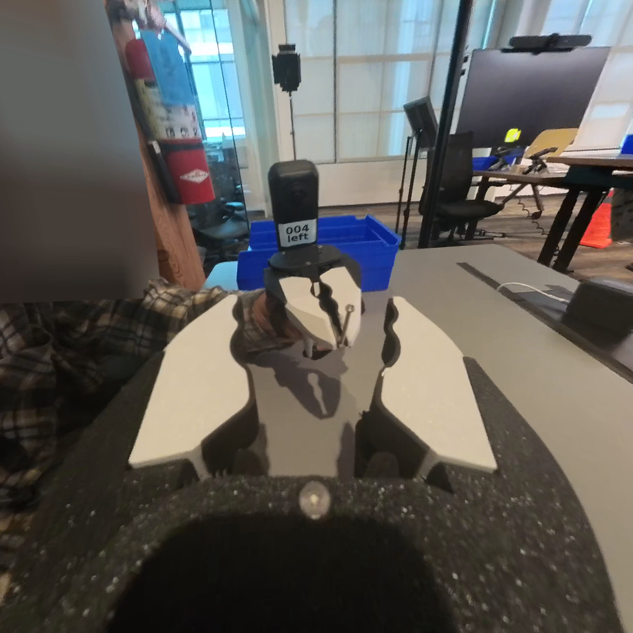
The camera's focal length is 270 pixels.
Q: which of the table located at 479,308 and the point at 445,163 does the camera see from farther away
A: The point at 445,163.
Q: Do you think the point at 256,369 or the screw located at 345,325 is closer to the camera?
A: The screw located at 345,325.
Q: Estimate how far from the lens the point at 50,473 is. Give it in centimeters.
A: Roughly 25.4 cm.
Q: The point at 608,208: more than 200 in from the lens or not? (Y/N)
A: N.
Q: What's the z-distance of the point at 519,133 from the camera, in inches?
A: Roughly 136.1 in.
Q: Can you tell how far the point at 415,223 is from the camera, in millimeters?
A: Roughly 3875 mm.
